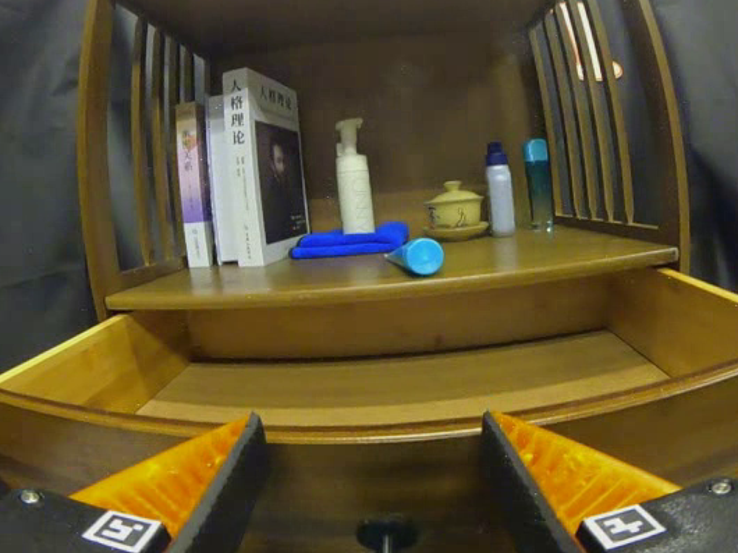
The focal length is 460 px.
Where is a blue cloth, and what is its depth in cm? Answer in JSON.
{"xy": [329, 243], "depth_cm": 56.7}
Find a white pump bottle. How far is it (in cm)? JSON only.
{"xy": [352, 163], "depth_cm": 60.2}
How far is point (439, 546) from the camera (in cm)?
14.8
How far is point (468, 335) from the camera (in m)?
0.462
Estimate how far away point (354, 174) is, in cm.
60.2
